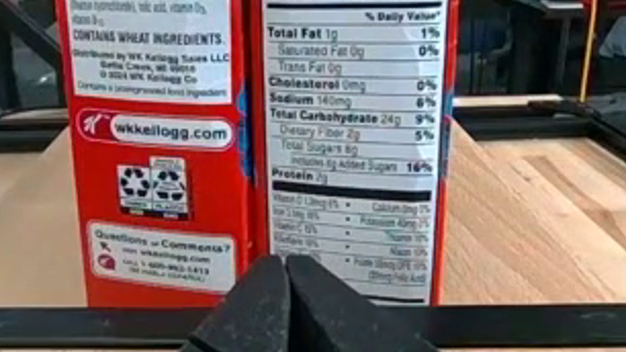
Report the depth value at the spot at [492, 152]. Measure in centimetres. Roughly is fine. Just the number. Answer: 75
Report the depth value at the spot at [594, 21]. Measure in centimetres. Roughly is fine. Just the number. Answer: 240
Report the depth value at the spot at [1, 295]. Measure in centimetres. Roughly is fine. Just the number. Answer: 45
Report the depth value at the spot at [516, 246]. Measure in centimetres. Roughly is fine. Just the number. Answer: 54
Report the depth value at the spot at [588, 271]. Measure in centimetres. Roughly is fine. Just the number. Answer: 51
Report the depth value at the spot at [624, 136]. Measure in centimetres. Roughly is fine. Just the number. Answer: 75
